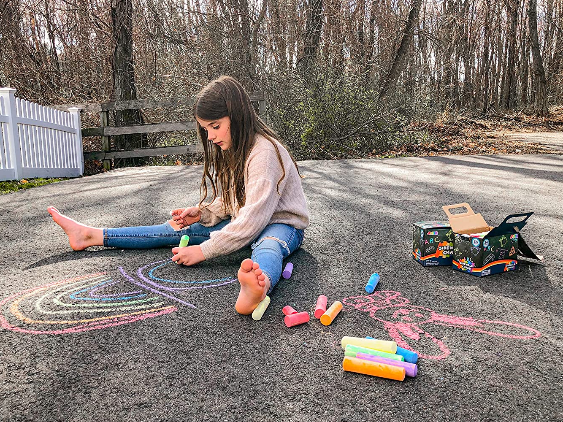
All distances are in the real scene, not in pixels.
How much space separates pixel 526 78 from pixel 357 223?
17.0 m

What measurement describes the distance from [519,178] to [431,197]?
201cm

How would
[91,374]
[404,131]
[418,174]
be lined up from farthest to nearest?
[404,131], [418,174], [91,374]

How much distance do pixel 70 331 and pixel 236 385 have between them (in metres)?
0.87

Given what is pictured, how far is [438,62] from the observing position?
13632 mm

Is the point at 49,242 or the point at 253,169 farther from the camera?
the point at 49,242

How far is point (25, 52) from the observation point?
1080 cm

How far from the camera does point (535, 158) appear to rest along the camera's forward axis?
8.31 metres

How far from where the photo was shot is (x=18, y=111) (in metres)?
7.26

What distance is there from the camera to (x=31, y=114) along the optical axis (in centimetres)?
760

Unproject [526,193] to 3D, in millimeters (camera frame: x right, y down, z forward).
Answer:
(2739, -190, 5035)

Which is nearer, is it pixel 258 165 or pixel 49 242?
pixel 258 165

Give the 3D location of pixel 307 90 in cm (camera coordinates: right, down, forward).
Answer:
(55, -257, 956)

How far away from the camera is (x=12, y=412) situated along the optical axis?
4.55 feet

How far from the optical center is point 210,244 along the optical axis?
8.41 feet

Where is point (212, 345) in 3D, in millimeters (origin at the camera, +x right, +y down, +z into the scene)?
(-283, 548, 1795)

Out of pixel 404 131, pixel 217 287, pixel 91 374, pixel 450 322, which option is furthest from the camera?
pixel 404 131

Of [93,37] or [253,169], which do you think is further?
[93,37]

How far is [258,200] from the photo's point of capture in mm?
2542

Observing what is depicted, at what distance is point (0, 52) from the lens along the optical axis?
10706 millimetres

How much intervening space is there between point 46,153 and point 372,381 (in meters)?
8.10

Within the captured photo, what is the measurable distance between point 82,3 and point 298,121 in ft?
19.5

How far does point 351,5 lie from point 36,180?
813 centimetres
